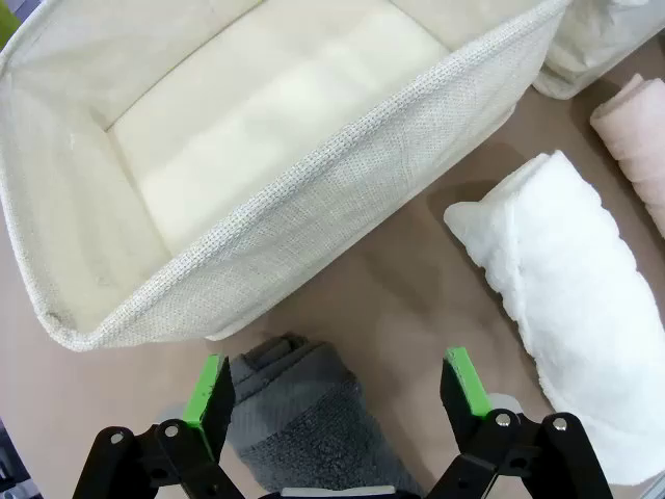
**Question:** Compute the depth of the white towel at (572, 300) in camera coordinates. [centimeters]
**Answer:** 15.7 cm

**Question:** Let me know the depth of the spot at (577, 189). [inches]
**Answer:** 6.2 in

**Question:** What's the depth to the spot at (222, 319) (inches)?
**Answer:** 7.3 in

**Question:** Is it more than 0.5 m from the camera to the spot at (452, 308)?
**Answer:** nope

